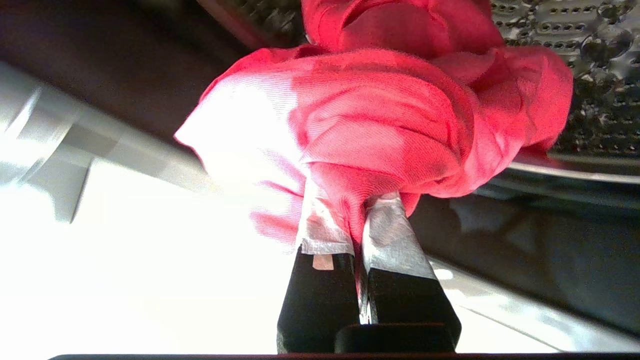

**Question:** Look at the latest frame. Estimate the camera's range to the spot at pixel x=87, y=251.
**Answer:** 797 mm

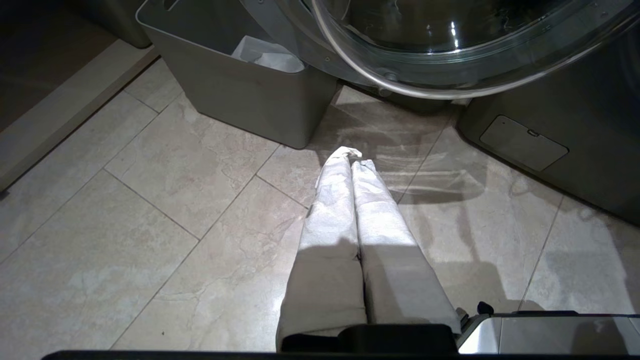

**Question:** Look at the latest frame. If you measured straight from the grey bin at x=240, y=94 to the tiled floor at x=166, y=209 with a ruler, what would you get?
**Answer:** 337 mm

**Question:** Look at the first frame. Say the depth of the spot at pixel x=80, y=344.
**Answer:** 772 mm

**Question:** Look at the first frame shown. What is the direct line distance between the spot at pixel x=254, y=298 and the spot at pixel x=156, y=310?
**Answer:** 240 mm

